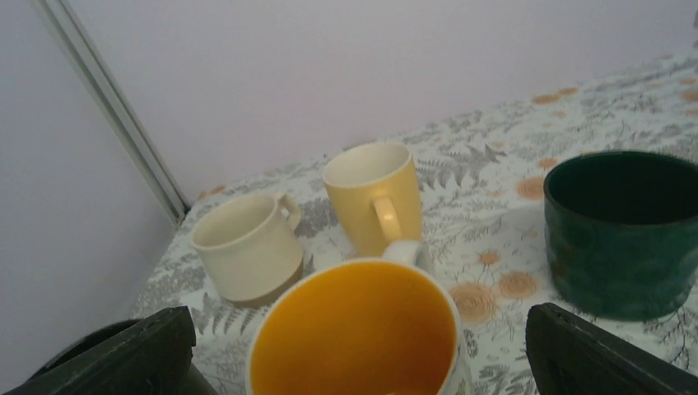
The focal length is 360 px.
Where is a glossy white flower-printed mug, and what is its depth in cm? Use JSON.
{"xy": [360, 333], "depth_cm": 19.0}
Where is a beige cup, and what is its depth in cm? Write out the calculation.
Location: (248, 247)
Edge pixels: (208, 273), (295, 227)
Span in the image = sqrt((295 - 208)^2 + (273 - 227)^2) = 98 px
Actual span: about 9.1 cm
Depth = focal length * actual span / span in the image = 360 * 9.1 / 98 = 33.4 cm
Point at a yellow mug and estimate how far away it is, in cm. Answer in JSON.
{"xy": [374, 166], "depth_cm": 34.3}
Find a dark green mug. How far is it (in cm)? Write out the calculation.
Location: (621, 195)
Edge pixels: (621, 151), (621, 319)
Span in the image = 319 - 151 = 168 px
Actual span: about 11.4 cm
Depth = focal length * actual span / span in the image = 360 * 11.4 / 168 = 24.4 cm
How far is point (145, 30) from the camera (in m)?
0.510
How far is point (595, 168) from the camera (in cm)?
25.8
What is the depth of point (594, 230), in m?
0.201
